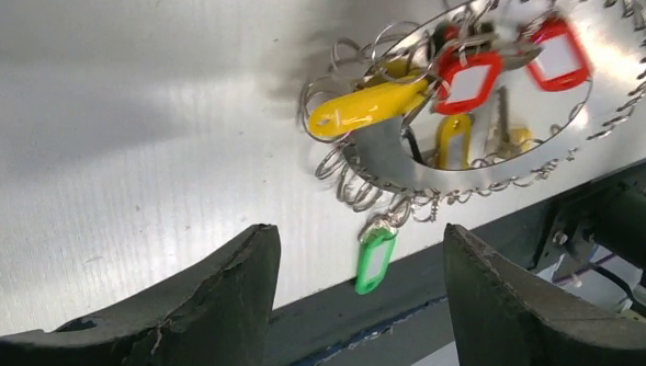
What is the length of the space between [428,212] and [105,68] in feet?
0.661

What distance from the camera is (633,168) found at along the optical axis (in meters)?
0.462

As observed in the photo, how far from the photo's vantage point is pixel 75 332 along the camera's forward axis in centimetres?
6.7

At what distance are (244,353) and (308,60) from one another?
0.129 metres

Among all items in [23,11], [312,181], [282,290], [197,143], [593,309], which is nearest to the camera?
[593,309]

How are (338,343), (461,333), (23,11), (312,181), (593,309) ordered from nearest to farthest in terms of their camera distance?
1. (593,309)
2. (461,333)
3. (23,11)
4. (312,181)
5. (338,343)

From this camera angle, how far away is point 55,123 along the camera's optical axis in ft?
0.529

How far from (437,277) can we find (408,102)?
0.665ft

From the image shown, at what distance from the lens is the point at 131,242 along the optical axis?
0.642 feet

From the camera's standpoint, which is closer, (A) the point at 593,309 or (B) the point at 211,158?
(A) the point at 593,309

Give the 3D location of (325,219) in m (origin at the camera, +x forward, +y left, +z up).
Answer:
(0.252, -0.002, -0.019)

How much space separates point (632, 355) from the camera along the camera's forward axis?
0.042m

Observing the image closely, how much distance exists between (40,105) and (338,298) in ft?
0.632

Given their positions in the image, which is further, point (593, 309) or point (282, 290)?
point (282, 290)

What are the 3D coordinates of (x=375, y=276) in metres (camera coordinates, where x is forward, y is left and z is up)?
(0.292, -0.033, -0.057)

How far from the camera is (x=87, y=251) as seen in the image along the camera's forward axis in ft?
0.616

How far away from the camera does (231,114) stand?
19.5cm

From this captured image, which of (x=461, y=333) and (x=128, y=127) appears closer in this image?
(x=461, y=333)

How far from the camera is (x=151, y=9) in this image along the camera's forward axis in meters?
0.161

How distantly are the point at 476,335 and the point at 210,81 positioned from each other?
0.433ft

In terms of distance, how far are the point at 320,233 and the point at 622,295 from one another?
0.646 m

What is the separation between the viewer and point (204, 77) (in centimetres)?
18.1

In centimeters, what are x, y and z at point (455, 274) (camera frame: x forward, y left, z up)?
(12.7, -3.6, -2.5)
